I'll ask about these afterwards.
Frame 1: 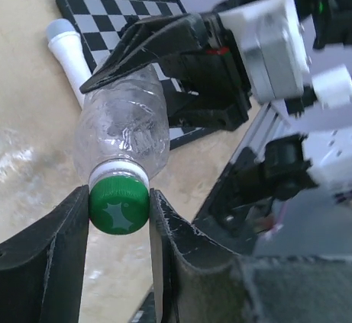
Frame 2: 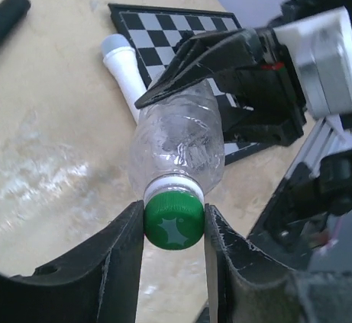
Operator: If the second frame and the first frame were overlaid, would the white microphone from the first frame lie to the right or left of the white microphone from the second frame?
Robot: Left.
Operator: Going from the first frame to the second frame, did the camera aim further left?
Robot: Yes.
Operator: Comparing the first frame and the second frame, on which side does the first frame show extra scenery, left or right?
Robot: Right.
